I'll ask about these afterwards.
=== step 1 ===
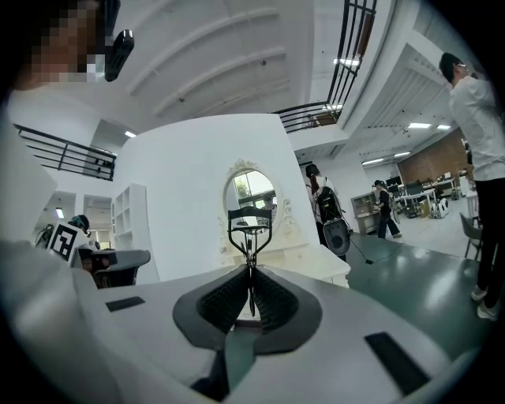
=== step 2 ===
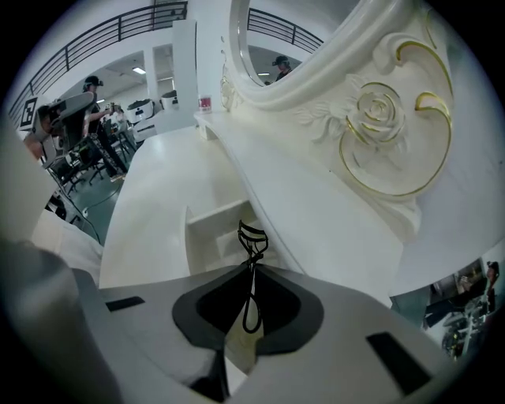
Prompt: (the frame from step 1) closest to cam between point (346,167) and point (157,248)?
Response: point (157,248)

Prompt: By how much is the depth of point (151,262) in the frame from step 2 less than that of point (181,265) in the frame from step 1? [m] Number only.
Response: 1.0

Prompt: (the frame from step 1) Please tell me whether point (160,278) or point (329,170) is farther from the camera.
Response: point (329,170)

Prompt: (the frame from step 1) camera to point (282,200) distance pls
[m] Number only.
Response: 0.9

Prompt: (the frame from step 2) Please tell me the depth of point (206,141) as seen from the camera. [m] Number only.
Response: 0.4

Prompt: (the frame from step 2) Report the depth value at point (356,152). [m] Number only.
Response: 0.1

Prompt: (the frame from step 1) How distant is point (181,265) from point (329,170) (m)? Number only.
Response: 4.6

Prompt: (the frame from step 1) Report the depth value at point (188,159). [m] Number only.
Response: 1.2

